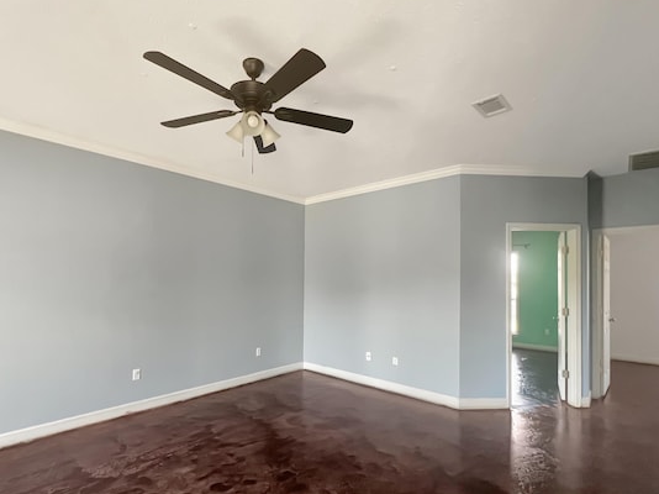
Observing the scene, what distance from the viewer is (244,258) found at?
4.80 m

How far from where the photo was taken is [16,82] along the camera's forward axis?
240 centimetres

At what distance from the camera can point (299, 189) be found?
203 inches

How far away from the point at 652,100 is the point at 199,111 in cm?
329

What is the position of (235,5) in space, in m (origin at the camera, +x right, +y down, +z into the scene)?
(-0.45, -1.16, 1.71)

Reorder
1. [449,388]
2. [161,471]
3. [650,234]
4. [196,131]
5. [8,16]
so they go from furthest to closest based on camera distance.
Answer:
[650,234]
[449,388]
[196,131]
[161,471]
[8,16]

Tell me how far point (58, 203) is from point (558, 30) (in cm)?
400

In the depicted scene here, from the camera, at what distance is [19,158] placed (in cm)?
306

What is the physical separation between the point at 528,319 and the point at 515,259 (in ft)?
4.14

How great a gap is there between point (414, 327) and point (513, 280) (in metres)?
4.33

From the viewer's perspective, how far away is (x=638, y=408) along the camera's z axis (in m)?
4.01

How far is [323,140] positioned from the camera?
11.0 ft

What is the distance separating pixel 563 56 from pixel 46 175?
4.09 meters

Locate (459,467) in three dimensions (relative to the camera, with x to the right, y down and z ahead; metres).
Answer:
(0.99, 1.68, 2.69)

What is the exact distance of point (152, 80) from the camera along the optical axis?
2343mm

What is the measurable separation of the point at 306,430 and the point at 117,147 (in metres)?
3.38

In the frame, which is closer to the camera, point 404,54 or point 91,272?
point 404,54

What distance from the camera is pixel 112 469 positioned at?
8.49 ft

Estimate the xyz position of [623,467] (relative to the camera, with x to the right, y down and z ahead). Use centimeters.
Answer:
(225, 169, 272)

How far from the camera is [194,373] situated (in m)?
4.19

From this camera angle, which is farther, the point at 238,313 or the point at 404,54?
the point at 238,313

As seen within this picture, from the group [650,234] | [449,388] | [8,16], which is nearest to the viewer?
[8,16]

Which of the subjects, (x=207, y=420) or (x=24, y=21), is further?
(x=207, y=420)
